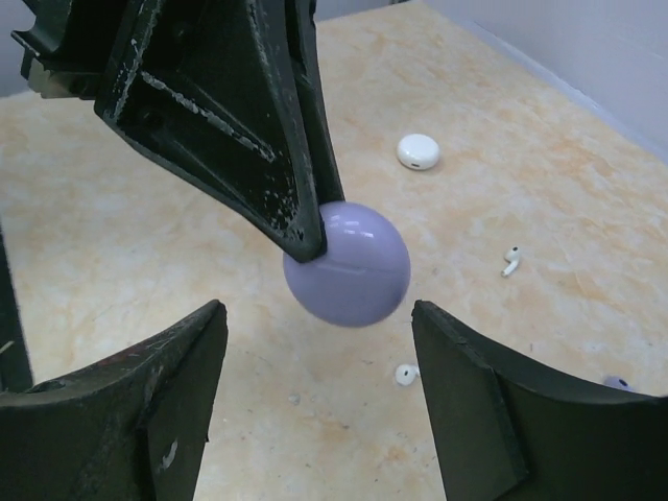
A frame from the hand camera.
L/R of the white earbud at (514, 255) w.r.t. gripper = right
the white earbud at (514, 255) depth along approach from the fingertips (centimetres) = 17.2
